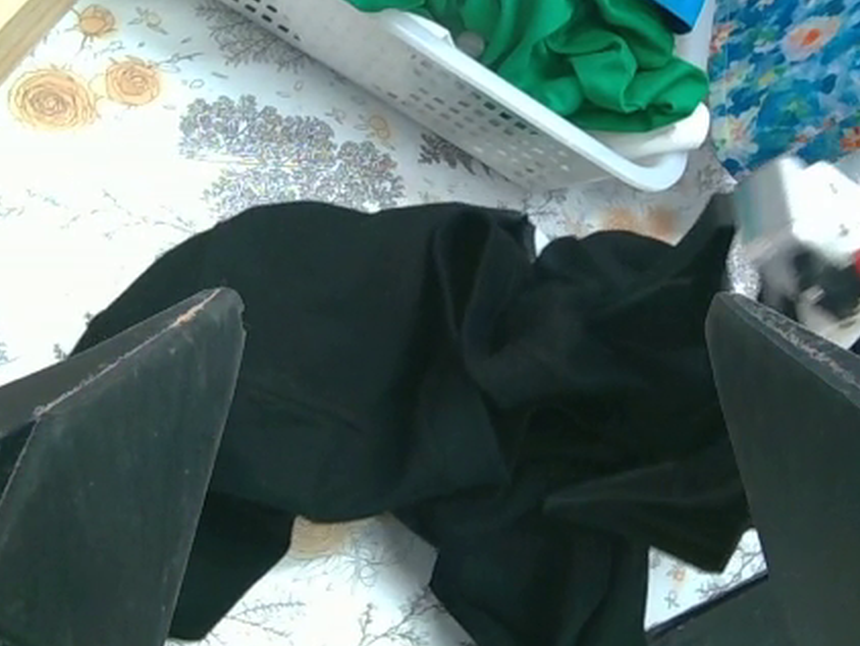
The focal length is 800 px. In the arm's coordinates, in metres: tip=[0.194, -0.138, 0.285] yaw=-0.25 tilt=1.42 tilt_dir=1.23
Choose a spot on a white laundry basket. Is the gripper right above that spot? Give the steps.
White laundry basket: pixel (400, 56)
Going straight down, the gripper lands at: (147, 509)
Error right in the picture: about 0.066 m
Error up in the picture: about 0.227 m
Picture right, in the arm's axes = (cos(yaw), sin(yaw)) = (cos(-0.25), sin(-0.25)) = (0.969, -0.247)
Picture up, in the arm's axes = (-sin(yaw), cos(yaw)) = (0.247, 0.969)
Move = error right * picture right + error up * picture up = 0.066 * (0.969, -0.247) + 0.227 * (0.247, 0.969) = (0.120, 0.204) m
Goal = tip + move = (0.194, -0.138) + (0.120, 0.204) = (0.314, 0.066) m
Distance to move = sqrt(0.120^2 + 0.204^2) = 0.237 m
Lined up (within 0.02 m)? 0.237 >= 0.02, so no
